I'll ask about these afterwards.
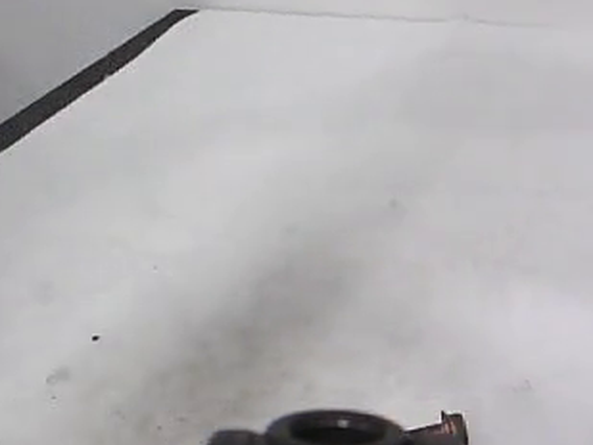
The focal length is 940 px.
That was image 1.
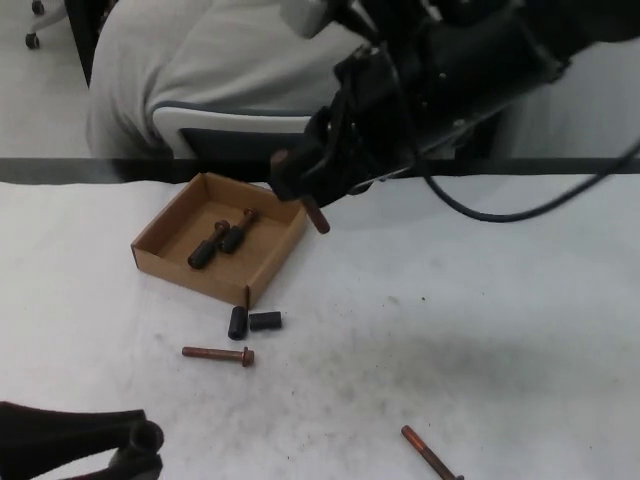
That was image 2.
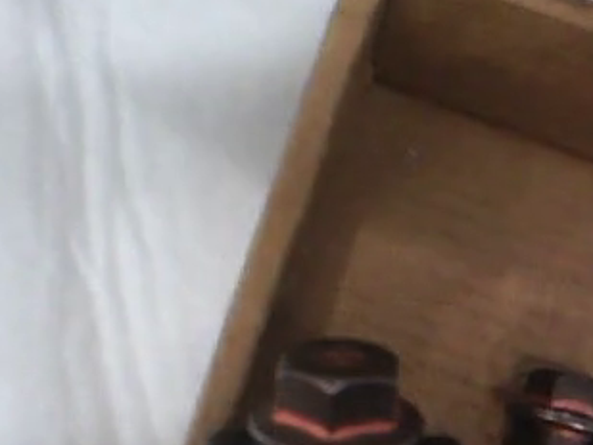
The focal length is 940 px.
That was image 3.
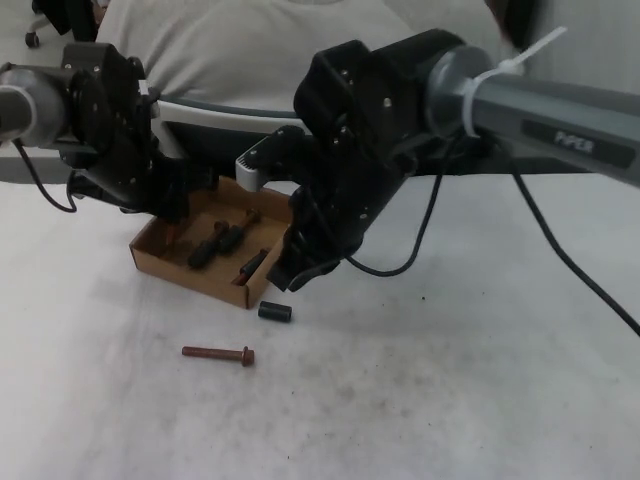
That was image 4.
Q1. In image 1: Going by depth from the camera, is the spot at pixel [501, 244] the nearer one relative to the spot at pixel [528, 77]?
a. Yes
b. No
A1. a

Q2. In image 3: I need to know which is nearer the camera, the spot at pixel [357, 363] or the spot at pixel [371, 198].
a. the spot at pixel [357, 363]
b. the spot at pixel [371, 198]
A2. a

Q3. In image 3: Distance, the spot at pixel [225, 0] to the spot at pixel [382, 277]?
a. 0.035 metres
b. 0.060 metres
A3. b

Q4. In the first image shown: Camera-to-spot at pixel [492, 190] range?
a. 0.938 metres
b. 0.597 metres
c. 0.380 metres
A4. b

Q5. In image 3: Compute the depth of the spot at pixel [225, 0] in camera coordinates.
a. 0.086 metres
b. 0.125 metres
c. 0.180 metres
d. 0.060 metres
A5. c

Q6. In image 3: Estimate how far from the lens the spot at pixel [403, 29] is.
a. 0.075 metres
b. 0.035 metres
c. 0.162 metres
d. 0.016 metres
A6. c

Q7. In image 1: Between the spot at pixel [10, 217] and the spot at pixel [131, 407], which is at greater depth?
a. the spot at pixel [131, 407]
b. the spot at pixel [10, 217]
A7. b

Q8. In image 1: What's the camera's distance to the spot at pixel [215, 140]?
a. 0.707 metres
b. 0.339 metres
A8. a

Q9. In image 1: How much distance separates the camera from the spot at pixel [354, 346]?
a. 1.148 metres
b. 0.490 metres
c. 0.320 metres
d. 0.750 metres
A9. b

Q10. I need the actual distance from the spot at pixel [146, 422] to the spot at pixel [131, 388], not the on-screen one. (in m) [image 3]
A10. 0.006 metres

